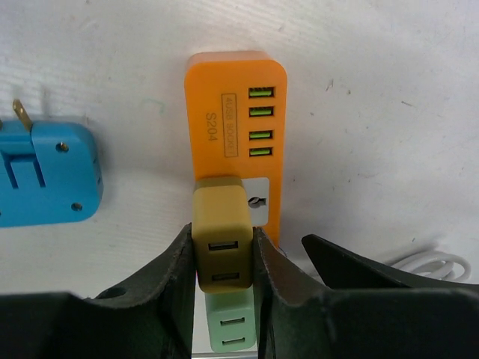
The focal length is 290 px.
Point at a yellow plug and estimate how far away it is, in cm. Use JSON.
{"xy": [221, 228], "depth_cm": 12.4}
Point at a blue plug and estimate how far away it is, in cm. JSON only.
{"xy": [50, 173], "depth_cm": 15.2}
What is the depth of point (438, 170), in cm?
23.9
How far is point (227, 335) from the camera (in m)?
0.154
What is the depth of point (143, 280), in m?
0.083
